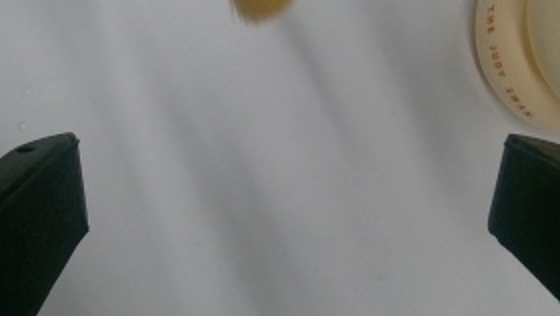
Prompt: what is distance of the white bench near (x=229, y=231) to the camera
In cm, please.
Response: Depth: 20.1 cm.

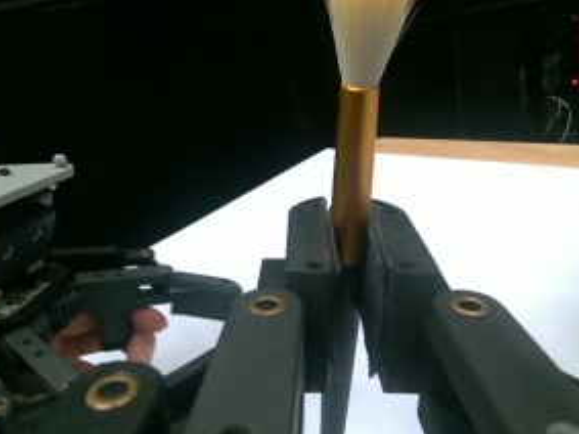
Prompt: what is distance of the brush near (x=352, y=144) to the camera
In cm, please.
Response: Depth: 9.2 cm.

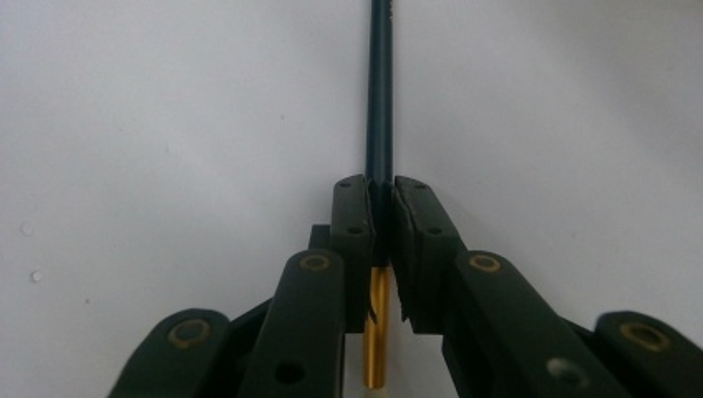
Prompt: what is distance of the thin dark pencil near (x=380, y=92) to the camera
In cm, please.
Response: Depth: 10.6 cm.

